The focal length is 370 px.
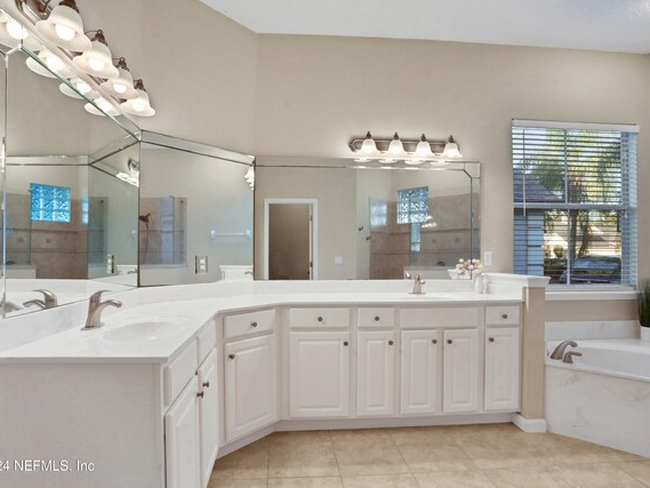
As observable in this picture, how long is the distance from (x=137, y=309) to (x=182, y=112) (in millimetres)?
1292

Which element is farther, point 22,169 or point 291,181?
point 291,181

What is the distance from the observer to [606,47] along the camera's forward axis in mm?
2989

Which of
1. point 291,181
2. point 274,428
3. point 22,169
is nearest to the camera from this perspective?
point 22,169

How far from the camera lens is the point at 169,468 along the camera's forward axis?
3.99 feet

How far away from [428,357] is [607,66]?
9.41 feet

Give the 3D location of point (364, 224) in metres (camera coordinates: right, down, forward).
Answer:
(0.31, -0.15, 2.84)

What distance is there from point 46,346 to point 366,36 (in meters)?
2.82

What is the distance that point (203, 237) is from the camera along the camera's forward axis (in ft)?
8.29

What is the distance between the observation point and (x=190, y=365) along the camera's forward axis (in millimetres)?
1472

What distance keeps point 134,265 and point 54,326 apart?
28.4 inches

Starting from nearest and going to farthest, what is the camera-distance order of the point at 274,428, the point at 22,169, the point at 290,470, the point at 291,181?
the point at 22,169
the point at 290,470
the point at 274,428
the point at 291,181

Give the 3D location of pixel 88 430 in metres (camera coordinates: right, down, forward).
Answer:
(-0.75, 0.59, 1.19)

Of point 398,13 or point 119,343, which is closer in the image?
point 119,343

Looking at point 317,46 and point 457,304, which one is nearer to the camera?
point 457,304

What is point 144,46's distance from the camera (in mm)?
2342

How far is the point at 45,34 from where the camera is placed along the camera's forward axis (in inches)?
59.7

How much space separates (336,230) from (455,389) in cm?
136

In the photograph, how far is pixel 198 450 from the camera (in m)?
1.57

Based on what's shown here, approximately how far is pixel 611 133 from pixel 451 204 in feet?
5.11

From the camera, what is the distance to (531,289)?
2427 millimetres

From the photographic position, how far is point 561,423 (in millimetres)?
2361

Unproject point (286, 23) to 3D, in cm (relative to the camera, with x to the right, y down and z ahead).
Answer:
(-28, -160, 271)
